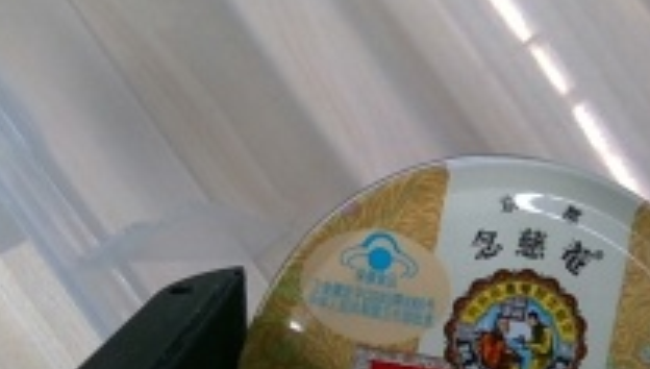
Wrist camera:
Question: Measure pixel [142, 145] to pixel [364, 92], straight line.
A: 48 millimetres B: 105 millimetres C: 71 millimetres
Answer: C: 71 millimetres

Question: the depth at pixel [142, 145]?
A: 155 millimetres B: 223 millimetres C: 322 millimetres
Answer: B: 223 millimetres

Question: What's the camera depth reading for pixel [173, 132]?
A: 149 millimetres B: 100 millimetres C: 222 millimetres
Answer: C: 222 millimetres

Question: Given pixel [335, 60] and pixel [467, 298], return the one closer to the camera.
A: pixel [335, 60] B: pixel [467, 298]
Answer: B: pixel [467, 298]

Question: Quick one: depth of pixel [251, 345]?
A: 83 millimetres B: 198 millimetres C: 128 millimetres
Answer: A: 83 millimetres

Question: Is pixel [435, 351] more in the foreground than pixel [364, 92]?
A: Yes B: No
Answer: A: Yes

